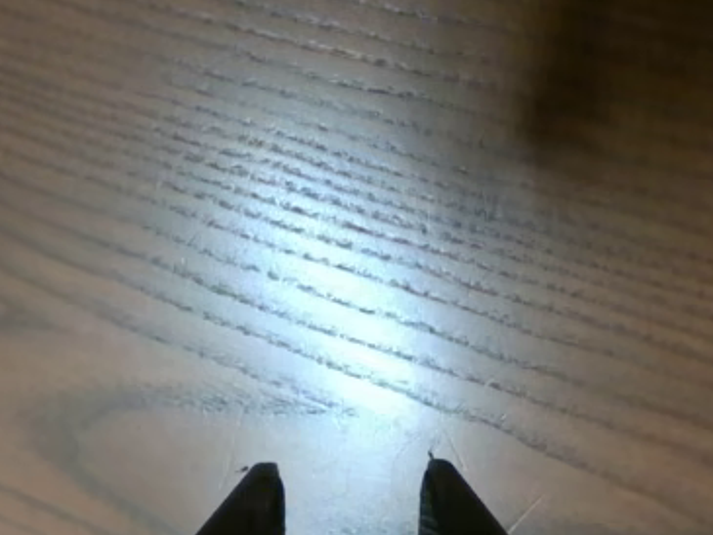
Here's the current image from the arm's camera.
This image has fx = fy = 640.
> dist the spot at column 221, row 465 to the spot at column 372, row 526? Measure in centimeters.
My estimate is 4.6 cm.
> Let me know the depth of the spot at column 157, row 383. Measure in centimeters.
It's 17.1 cm away.
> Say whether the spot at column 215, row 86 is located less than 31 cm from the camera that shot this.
Yes.
